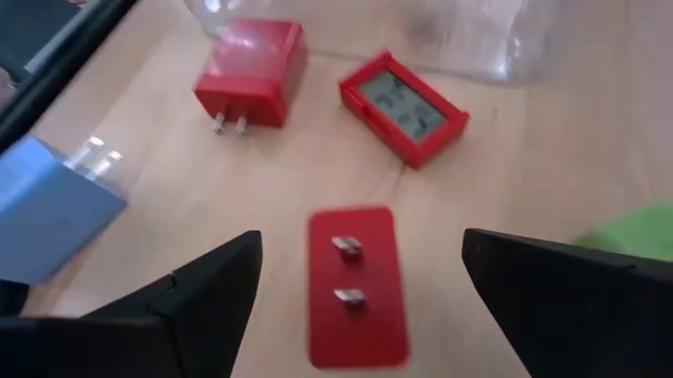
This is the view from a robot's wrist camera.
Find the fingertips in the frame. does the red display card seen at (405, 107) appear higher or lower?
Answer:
higher
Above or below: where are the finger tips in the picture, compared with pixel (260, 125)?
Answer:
below
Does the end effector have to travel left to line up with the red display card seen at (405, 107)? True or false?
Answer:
false
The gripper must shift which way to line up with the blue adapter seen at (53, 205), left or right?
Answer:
left
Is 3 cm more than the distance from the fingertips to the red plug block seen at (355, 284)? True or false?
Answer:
true
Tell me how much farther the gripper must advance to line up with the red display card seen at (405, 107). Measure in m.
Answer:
0.083
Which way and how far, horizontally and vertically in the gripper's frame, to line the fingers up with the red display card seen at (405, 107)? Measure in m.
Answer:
right by 0.025; up by 0.033
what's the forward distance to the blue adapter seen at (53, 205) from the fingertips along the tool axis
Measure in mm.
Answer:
40
